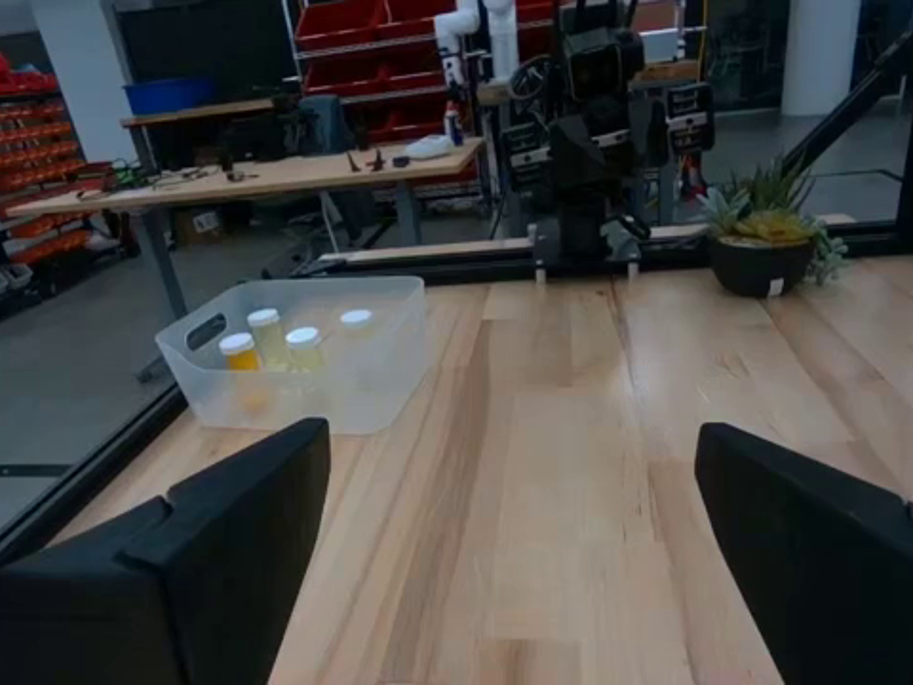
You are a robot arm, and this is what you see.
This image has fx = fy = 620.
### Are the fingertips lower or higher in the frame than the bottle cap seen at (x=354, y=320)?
Lower

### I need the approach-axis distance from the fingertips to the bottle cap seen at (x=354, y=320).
Around 39.0 cm

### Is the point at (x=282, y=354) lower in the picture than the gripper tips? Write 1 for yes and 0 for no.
0

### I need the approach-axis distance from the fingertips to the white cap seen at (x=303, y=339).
Around 36.0 cm

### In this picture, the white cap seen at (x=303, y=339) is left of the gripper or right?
Left

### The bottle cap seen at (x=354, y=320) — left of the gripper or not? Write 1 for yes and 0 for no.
1

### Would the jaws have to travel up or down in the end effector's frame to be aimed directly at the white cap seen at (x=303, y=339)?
Down

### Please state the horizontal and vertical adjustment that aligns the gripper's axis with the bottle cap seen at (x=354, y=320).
10.8 cm left, then 9.7 cm down

